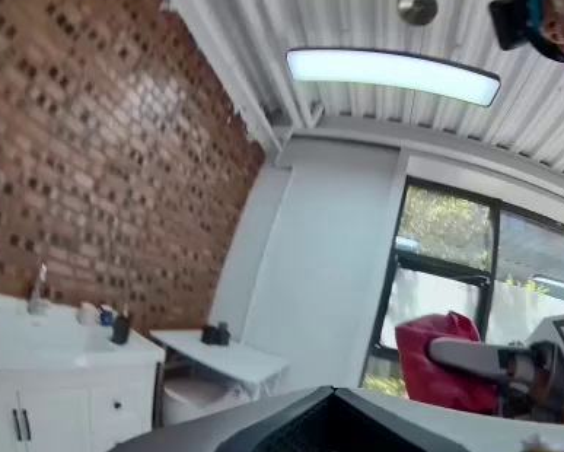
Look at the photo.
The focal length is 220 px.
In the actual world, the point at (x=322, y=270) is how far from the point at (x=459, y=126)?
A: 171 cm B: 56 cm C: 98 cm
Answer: A: 171 cm
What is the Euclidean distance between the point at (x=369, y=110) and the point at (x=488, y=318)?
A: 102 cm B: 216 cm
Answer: B: 216 cm
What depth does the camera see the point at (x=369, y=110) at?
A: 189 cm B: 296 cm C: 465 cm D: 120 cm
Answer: A: 189 cm
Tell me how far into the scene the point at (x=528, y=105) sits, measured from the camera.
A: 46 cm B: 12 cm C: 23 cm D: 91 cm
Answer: D: 91 cm
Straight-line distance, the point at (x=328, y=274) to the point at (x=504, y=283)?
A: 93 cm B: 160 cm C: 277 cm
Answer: B: 160 cm
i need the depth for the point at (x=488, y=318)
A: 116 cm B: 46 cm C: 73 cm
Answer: A: 116 cm
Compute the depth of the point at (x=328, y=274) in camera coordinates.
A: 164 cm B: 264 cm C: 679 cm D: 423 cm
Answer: A: 164 cm
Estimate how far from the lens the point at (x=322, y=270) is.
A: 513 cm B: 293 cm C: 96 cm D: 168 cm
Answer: D: 168 cm
